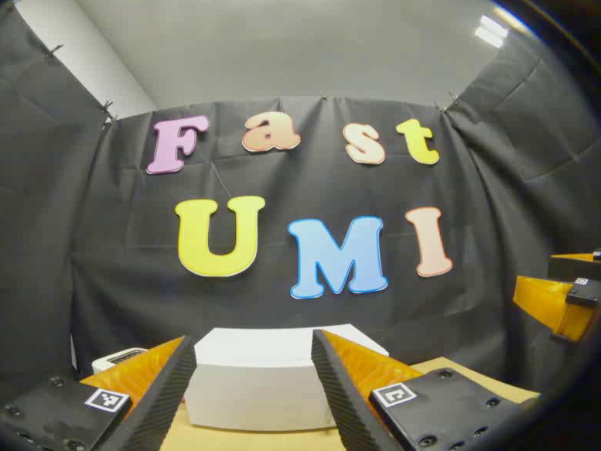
[request] the depth at the white microwave oven at (x=254, y=390) in millimetres?
[reply] 390
[request] Can you see whether the surface at (x=265, y=261) or the surface at (x=328, y=100) is farther from the camera?
[reply] surface at (x=328, y=100)
[request] Between the surface at (x=346, y=208) and the surface at (x=376, y=373), which is further from where the shot was taken?
[reply] surface at (x=346, y=208)
